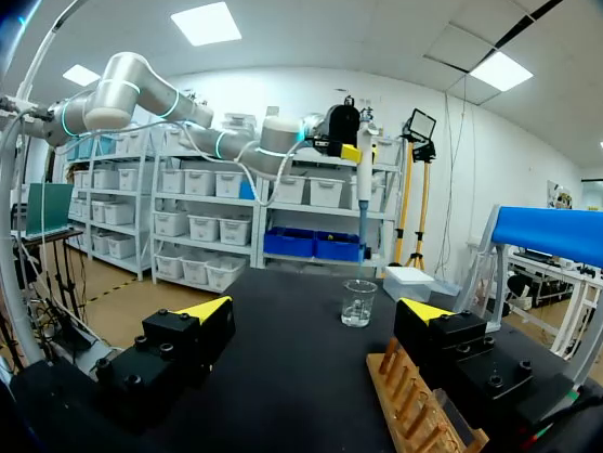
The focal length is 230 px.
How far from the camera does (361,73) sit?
2.212 metres

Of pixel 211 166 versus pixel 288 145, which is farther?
pixel 211 166

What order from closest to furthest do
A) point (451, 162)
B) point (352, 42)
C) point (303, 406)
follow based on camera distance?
point (303, 406) < point (352, 42) < point (451, 162)

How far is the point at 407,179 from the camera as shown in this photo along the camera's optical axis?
5.655 ft

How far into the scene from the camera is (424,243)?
2.350 metres

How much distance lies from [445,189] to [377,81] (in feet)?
4.981

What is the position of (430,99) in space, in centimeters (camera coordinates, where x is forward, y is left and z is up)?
(217.9, -157.4, 158.2)

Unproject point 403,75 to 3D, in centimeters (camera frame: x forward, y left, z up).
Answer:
(207.1, -117.5, 179.1)

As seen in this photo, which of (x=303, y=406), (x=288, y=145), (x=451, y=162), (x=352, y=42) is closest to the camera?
(x=303, y=406)

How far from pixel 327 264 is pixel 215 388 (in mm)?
2048

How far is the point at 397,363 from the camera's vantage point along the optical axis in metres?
0.215

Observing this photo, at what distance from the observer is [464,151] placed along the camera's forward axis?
2.218m

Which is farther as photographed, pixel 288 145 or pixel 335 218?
pixel 335 218

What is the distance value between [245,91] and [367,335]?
2.770 metres

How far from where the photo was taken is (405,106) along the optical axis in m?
2.218

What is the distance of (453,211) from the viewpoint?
2303mm

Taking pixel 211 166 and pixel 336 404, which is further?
pixel 211 166

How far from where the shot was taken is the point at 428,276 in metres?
0.539

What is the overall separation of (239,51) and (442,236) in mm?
3198

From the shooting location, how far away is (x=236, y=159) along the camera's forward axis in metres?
0.598

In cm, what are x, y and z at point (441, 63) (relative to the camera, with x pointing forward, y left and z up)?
(160.9, -144.3, 172.8)

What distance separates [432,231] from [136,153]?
11.337 feet

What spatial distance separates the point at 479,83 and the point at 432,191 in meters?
1.531
